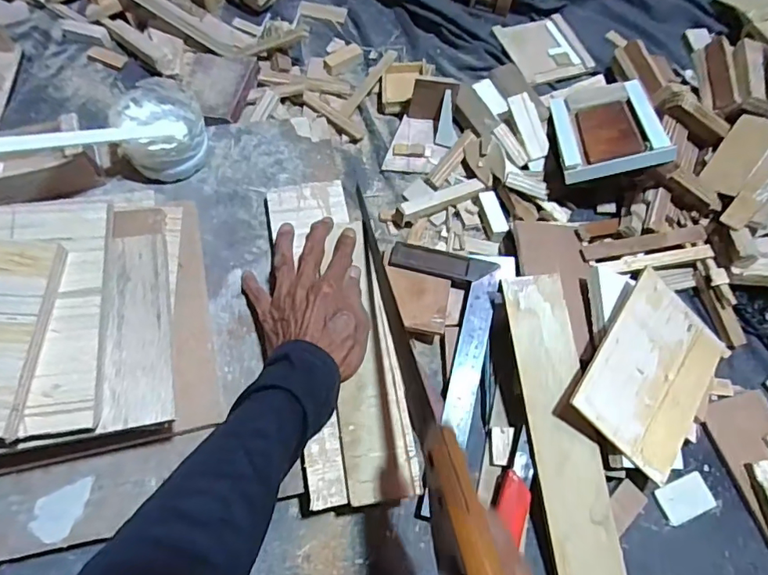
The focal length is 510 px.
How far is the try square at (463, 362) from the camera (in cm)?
49.4
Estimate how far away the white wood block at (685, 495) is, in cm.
47.3
